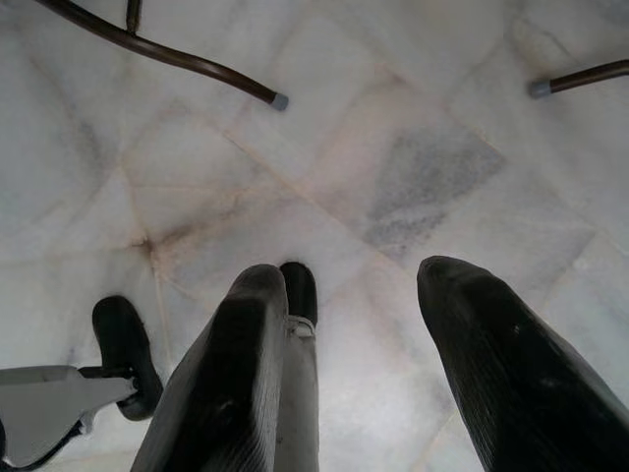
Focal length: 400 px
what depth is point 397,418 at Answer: 0.625 m
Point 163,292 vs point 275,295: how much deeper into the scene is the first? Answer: 0.553 m
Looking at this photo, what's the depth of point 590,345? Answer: 0.628 m
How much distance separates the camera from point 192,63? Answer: 0.528 m
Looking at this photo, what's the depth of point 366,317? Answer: 0.632 m
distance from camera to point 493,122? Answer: 0.640 m
